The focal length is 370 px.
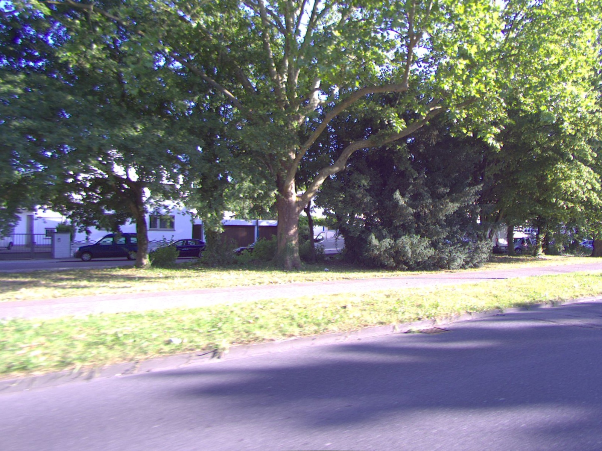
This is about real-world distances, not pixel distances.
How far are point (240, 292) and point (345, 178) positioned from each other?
396 inches

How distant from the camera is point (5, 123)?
10.4m

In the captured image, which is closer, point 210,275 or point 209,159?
point 210,275

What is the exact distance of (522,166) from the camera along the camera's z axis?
19124 mm

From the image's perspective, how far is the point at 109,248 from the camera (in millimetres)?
24626

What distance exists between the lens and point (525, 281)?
1123cm

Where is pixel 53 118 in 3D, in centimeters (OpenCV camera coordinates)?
(-816, -340, 1290)

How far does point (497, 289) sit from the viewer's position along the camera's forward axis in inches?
375

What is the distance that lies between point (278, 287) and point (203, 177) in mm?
6603

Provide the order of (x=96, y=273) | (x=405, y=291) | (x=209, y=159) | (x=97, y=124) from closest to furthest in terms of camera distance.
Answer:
(x=405, y=291), (x=97, y=124), (x=96, y=273), (x=209, y=159)

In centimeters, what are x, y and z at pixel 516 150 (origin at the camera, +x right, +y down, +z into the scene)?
(1129, -377, 1868)

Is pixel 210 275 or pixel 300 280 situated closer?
pixel 300 280

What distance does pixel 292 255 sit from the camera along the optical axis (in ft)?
52.0

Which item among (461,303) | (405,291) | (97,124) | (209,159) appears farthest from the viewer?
(209,159)

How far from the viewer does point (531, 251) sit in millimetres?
27256

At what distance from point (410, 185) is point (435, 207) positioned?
201 centimetres

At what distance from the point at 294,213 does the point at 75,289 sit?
8.29m

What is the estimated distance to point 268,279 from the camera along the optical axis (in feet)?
39.1

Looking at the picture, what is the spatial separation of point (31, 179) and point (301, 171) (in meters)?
11.4

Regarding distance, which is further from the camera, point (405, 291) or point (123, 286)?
point (123, 286)

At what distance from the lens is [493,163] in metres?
22.9

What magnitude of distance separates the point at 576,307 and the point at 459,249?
9668 millimetres

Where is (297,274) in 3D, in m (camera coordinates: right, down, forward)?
(-0.10, 1.67, 13.12)
